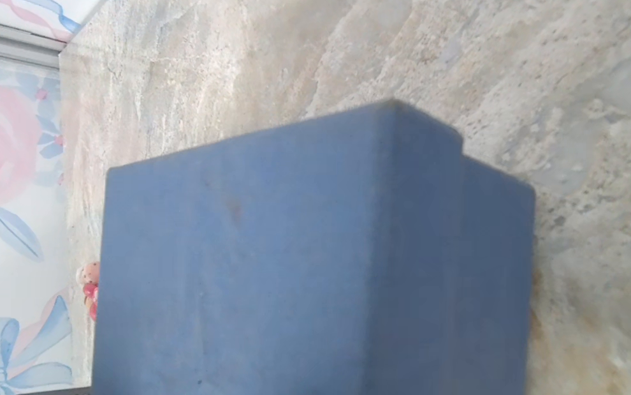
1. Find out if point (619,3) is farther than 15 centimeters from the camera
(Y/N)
N
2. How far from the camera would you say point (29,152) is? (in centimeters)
roughly 60.8 centimeters
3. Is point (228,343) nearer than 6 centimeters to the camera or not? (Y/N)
N
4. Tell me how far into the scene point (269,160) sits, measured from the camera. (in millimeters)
roughly 92 millimeters
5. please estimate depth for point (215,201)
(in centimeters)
roughly 10.5 centimeters
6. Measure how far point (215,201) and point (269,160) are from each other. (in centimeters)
roughly 2.1 centimeters
